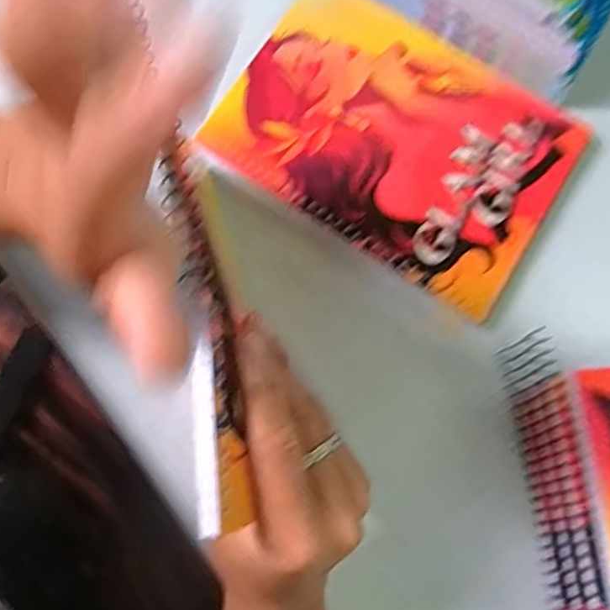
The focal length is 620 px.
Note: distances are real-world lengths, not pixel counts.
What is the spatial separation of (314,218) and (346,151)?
0.047 meters

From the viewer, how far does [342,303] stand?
365 mm

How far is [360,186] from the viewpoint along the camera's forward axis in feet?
1.236

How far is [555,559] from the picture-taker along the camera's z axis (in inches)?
13.49

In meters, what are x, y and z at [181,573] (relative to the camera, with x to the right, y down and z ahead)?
(-0.089, 0.193, 0.429)

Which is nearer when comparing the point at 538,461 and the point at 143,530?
the point at 538,461

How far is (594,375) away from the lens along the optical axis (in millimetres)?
342

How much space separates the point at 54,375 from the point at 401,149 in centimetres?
29.9

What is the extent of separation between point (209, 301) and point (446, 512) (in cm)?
21.0

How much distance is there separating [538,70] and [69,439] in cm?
39.7

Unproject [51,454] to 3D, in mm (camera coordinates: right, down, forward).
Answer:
(-184, 109, 422)

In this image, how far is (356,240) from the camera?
36.8 cm

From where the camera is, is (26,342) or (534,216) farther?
(26,342)

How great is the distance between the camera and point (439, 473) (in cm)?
35.8

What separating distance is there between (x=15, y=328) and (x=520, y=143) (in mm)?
392

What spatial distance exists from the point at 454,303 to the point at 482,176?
0.266 feet

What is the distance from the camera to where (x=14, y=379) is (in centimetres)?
43.8

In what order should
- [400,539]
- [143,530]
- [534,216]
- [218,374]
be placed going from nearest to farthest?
1. [218,374]
2. [400,539]
3. [534,216]
4. [143,530]

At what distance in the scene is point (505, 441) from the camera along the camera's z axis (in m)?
0.359

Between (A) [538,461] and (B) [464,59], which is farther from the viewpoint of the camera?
(B) [464,59]

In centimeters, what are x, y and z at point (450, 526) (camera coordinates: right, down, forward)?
(7.7, 12.1, 34.7)

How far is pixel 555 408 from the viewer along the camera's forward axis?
0.342 meters

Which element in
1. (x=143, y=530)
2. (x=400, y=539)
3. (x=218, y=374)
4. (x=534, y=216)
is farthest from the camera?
(x=143, y=530)
